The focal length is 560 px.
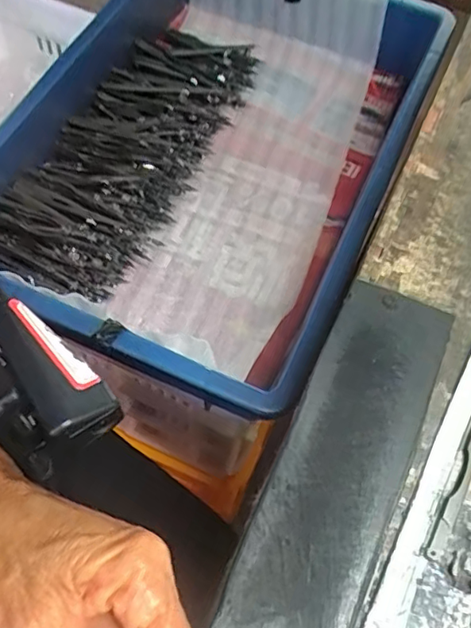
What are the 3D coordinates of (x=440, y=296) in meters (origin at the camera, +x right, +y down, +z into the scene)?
(0.120, -0.010, 0.336)

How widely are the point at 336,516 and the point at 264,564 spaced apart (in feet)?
0.131

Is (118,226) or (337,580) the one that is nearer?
(337,580)

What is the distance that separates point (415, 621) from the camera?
0.254 m

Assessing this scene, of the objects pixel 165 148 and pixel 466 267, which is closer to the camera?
pixel 466 267

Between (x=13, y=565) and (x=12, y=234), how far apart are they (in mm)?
297

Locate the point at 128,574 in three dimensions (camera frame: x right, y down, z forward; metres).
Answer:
(-0.035, 0.085, 0.178)

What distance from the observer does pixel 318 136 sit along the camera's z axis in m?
0.512

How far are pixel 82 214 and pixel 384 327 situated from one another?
0.243 metres

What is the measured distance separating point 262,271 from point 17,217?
0.634ft

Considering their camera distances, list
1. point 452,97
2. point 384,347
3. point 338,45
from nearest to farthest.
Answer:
1. point 384,347
2. point 452,97
3. point 338,45

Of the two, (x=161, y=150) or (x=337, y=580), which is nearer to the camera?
(x=337, y=580)

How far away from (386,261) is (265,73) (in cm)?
28.8

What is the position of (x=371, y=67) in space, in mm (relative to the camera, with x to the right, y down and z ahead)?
(124, -225, 530)

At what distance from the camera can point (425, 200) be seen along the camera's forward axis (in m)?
0.363

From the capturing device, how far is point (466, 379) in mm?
312

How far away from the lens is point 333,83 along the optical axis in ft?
1.759

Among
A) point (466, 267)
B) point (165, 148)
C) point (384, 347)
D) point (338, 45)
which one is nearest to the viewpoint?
point (384, 347)

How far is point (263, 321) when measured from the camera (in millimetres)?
432

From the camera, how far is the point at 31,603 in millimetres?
169

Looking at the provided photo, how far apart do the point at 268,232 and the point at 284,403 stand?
0.623 ft

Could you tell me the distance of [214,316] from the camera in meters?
0.436

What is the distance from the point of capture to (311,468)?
270 mm
